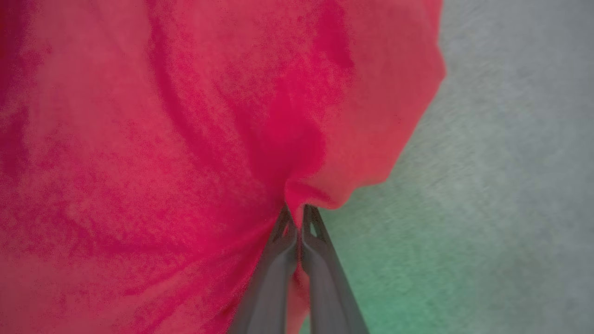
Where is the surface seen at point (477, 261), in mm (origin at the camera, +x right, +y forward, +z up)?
(81, 102, -42)

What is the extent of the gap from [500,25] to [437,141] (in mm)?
79

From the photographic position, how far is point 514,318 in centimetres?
10.1

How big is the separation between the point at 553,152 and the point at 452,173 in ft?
0.20

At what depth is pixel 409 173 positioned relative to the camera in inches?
4.04

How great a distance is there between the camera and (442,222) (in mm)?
102

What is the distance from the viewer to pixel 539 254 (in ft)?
0.34

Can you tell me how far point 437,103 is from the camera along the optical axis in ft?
0.35

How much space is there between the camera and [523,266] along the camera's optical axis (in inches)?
4.06

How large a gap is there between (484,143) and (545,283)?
0.240 ft

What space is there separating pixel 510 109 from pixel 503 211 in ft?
0.17

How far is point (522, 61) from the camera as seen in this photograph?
0.12 m

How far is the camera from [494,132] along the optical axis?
10.8cm

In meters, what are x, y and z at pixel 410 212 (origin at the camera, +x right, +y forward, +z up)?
(0.050, 0.101, -0.020)

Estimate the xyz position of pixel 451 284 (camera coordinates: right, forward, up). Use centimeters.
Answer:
(6.8, 10.0, -5.2)

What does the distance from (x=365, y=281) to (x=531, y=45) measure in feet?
0.50

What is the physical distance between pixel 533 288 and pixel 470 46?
4.74 inches

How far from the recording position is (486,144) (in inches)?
4.21
